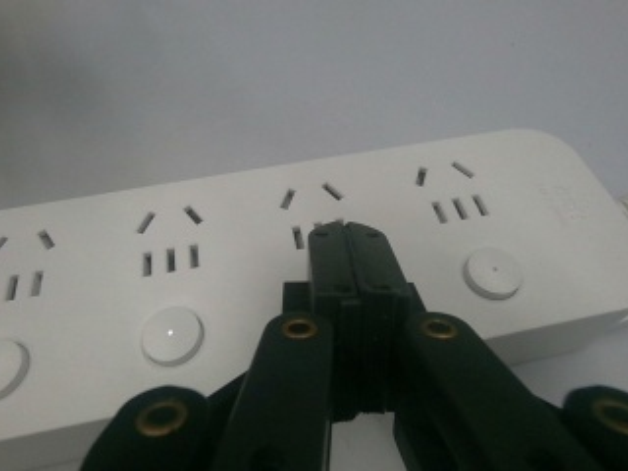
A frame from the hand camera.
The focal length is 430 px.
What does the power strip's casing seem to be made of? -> White plastic
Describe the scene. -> A white power strip with several groups of socket slots and round buttons lies on a pale surface. A black gripper with brass-coloured rings at its joints reaches in from the bottom, its jaws closed in front of the strip. Nothing is plugged into the sockets in view.
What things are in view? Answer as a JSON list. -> ["power strip", "round buttons", "socket slots", "black gripper", "pale surface"]
Is it the case that the spot at pixel (438, 65) is closer to the camera than the power strip at (177, 265)? Return a boolean. -> False
